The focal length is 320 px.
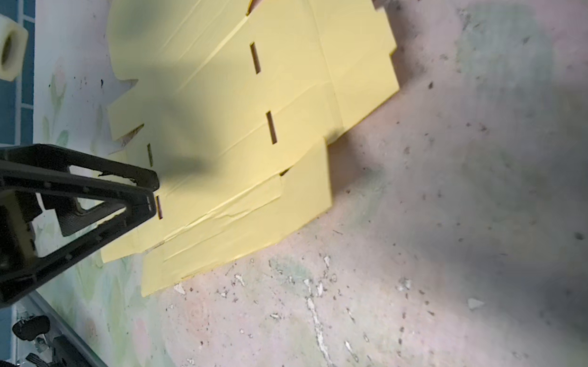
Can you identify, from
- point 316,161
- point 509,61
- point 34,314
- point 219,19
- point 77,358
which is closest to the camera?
point 509,61

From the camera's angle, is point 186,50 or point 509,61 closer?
point 509,61

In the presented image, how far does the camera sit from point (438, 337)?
13.3 cm

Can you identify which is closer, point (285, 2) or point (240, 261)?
point (285, 2)

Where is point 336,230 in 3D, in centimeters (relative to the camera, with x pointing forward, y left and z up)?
(17.1, -2.4, -2.5)

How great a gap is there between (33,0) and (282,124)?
1.964 feet

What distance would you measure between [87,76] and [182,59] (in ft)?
0.635

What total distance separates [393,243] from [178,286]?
7.70 inches

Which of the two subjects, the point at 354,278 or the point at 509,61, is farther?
the point at 354,278

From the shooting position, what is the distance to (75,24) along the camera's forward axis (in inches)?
16.86

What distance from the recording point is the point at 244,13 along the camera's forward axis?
22.5 cm

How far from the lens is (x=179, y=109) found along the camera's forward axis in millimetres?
275

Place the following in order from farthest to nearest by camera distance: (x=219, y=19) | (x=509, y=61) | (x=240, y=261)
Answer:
(x=219, y=19) → (x=240, y=261) → (x=509, y=61)

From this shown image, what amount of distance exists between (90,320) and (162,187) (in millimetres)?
216

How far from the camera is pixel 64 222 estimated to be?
0.272 m

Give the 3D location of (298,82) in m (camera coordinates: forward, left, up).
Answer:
(0.190, -0.004, 0.053)

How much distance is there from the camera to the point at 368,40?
0.157 meters

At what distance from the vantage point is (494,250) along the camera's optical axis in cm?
12.0

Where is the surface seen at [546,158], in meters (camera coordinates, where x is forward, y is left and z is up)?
(0.111, -0.095, 0.009)

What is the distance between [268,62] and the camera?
208 mm

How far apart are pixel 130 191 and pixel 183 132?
9.1cm

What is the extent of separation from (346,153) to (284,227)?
2.21 inches

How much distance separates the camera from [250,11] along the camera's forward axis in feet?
0.734
